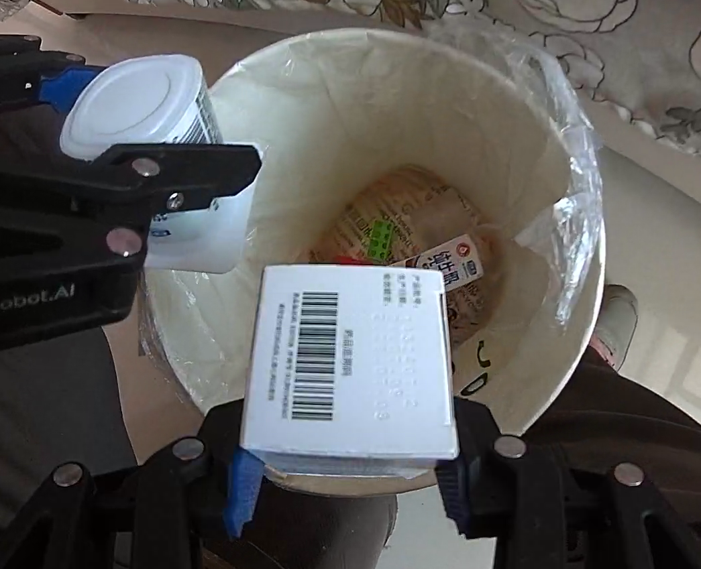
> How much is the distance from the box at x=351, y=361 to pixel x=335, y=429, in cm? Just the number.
1.4
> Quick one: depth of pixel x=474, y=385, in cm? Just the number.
27.5
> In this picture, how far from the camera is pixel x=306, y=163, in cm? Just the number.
34.2
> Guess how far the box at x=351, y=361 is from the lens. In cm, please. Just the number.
8.3
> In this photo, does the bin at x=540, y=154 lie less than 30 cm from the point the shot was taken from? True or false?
True.
